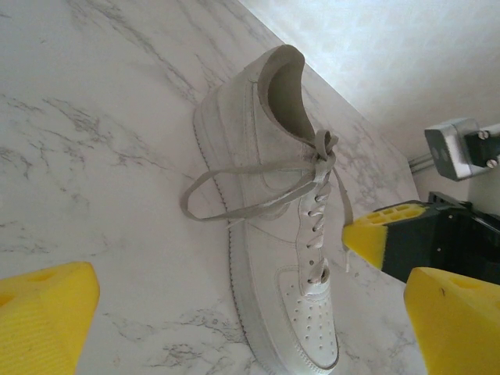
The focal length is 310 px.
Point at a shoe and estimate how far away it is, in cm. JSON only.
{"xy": [269, 164], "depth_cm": 24.6}
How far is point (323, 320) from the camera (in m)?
0.24
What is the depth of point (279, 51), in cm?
25.5
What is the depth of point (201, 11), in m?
0.40
